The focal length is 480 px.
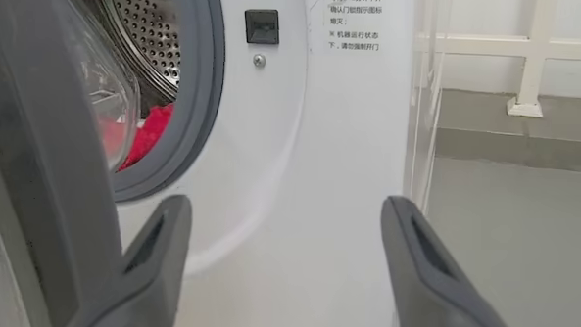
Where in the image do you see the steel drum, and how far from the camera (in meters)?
[144,24], 0.755 meters

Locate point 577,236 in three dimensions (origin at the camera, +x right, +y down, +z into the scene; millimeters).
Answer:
(503, 129, 856)

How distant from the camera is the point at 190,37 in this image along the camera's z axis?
1.069 feet

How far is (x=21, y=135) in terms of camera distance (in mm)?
150

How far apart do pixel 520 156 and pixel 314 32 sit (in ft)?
3.07

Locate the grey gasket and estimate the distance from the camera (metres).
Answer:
(202,63), 0.333 metres

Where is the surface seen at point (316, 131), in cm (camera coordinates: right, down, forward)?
(1.6, -2.0, 31.0)

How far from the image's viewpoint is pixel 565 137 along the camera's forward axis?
104.3cm

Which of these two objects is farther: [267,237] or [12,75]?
[267,237]

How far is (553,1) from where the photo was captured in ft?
3.44

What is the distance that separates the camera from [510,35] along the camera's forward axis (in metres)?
1.14

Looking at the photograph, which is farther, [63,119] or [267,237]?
[267,237]

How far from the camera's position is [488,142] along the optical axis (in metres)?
1.09

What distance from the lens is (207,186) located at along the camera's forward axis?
0.39 meters

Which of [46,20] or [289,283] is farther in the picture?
[289,283]

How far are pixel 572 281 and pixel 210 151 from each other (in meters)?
0.66

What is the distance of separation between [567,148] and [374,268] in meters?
0.88

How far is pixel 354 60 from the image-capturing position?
0.28 metres

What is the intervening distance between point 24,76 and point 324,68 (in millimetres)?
177
